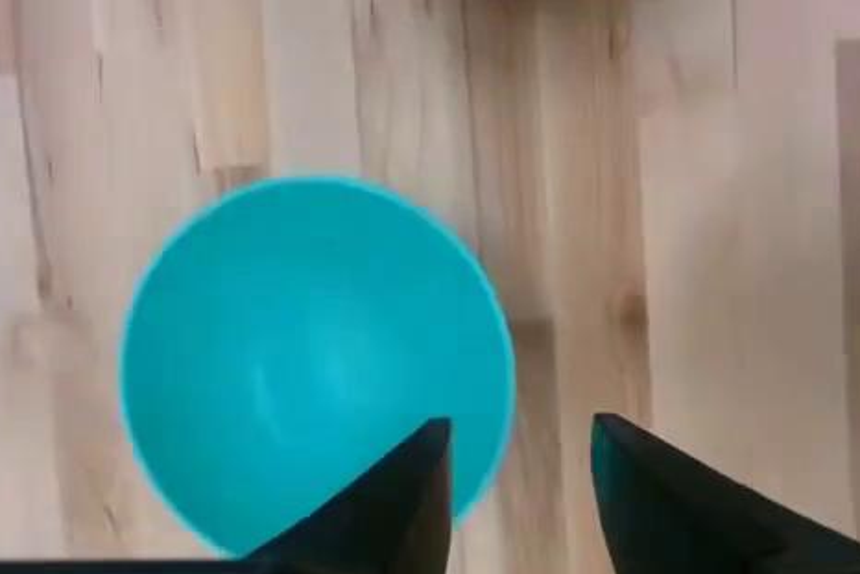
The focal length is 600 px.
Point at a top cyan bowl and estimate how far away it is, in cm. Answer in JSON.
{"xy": [316, 325], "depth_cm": 29.2}
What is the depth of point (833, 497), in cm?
27.4
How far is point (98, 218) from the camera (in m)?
0.301
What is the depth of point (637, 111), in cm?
27.2
